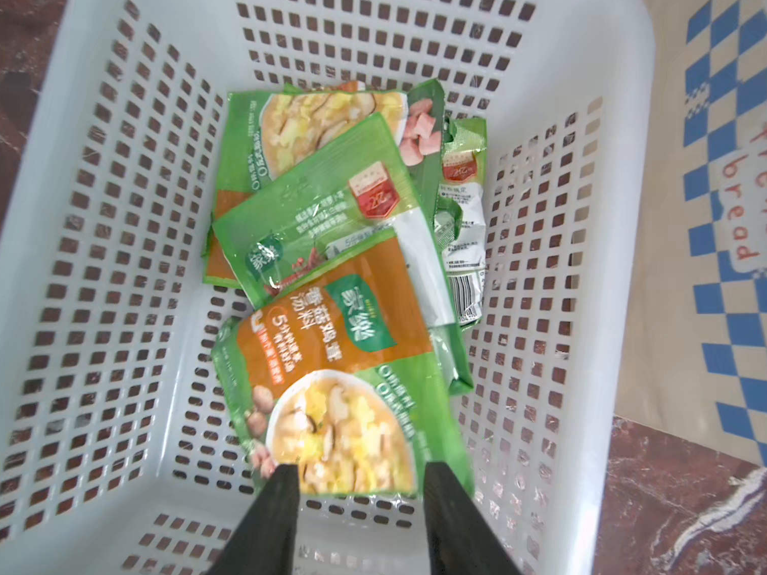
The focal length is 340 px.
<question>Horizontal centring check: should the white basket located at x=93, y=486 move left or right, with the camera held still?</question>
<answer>right</answer>
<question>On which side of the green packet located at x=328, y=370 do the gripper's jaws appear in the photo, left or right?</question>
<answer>right</answer>
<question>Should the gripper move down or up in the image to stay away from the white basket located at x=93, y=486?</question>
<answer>up</answer>
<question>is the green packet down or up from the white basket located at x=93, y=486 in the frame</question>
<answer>up</answer>
